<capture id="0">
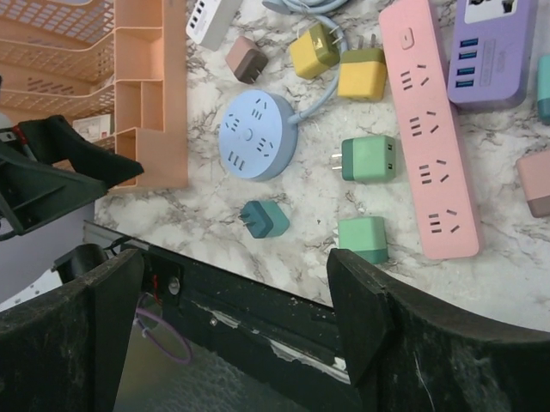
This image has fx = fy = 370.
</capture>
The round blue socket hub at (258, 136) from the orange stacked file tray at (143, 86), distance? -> About 23.2 cm.
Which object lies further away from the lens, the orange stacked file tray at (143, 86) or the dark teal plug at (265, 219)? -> The orange stacked file tray.
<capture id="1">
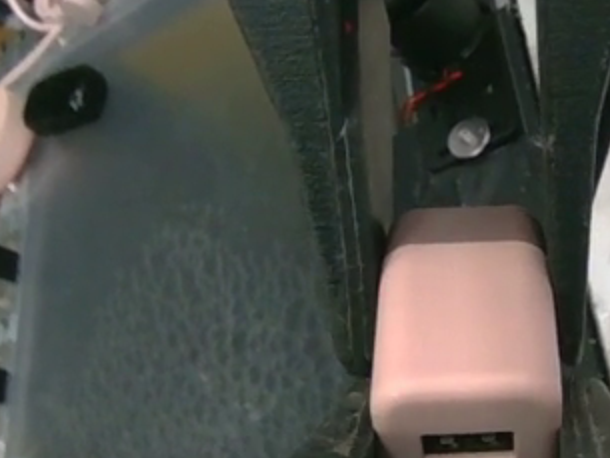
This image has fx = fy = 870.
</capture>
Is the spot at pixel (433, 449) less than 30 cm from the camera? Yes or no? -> Yes.
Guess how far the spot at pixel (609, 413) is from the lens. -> About 11.2 cm.
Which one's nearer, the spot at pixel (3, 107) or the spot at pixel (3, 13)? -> The spot at pixel (3, 107).
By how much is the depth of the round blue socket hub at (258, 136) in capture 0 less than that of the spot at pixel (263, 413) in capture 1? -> 13.9 cm.
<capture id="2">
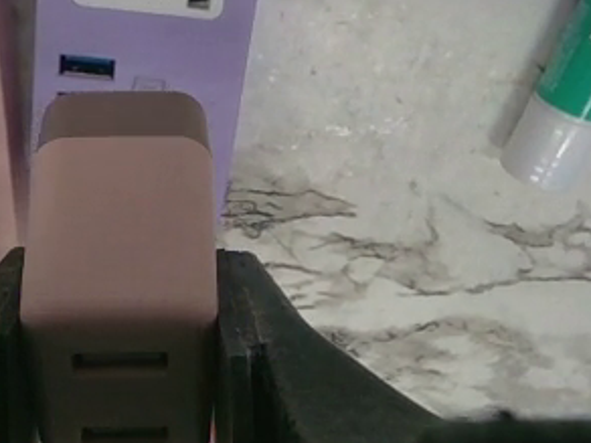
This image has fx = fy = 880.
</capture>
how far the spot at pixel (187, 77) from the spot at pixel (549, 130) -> About 9.6 cm.
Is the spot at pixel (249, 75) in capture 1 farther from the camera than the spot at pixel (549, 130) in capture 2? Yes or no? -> Yes.
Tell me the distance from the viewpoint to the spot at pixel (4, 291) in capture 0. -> About 72.4 cm.
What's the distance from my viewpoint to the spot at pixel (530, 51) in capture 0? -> About 29.0 cm.
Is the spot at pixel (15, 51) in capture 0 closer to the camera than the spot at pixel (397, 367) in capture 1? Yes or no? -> No.
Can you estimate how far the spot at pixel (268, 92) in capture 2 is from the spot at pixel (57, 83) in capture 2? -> About 6.2 cm.
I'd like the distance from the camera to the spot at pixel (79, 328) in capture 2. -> About 11.0 cm.
